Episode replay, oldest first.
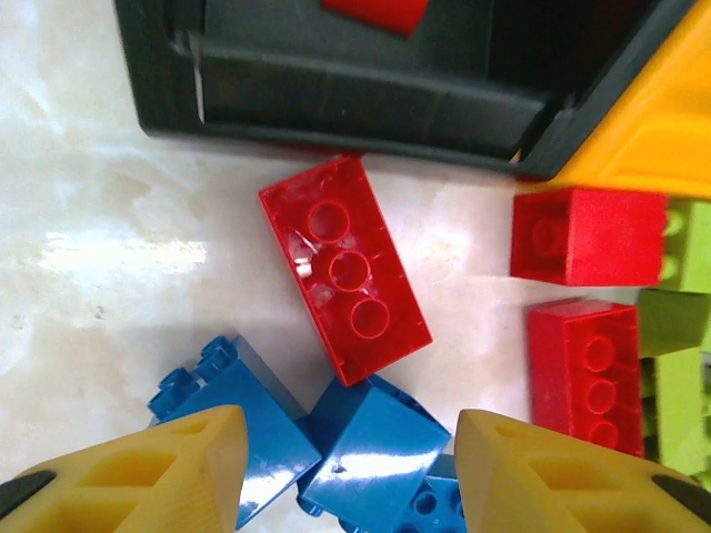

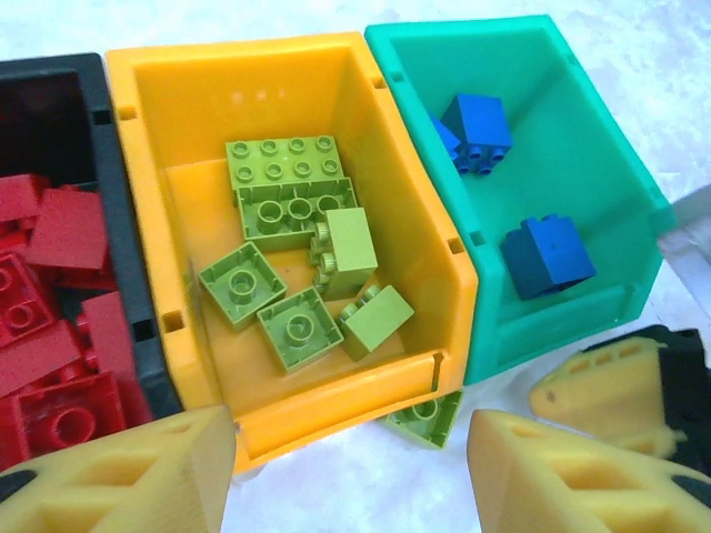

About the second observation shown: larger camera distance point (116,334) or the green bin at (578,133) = green bin at (578,133)
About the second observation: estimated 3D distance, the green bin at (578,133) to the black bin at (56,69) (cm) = 26
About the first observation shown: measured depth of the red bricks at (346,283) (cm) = 13
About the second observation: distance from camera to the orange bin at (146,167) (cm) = 17
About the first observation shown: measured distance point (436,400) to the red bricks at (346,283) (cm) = 7
